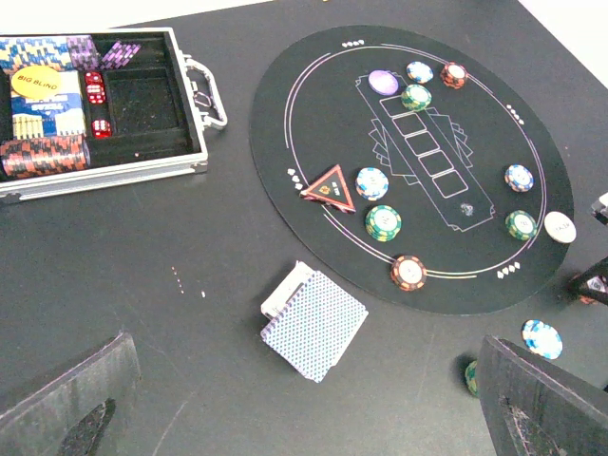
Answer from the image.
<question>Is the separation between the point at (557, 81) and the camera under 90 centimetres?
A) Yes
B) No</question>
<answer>A</answer>
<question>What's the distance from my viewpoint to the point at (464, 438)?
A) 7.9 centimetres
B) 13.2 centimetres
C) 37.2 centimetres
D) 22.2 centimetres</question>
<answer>C</answer>
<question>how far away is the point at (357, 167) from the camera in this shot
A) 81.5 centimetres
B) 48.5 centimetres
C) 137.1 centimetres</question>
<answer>B</answer>
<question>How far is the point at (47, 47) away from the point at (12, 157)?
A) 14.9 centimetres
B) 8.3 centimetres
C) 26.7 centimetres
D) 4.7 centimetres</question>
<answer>A</answer>
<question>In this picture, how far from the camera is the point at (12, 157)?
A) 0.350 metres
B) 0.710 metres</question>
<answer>A</answer>
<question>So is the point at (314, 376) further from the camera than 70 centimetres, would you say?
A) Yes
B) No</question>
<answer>B</answer>
